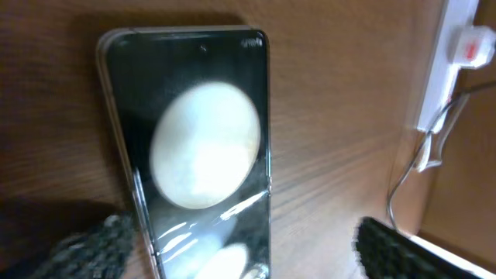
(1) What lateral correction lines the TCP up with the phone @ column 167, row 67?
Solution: Left: 1.0 inches.
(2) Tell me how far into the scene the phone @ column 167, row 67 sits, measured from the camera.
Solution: Around 3.1 inches.
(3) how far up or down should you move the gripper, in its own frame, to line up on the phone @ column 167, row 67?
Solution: Up: 2.3 inches.
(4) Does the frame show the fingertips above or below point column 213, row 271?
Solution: Above.
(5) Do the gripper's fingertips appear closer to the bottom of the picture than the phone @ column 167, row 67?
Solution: Yes.
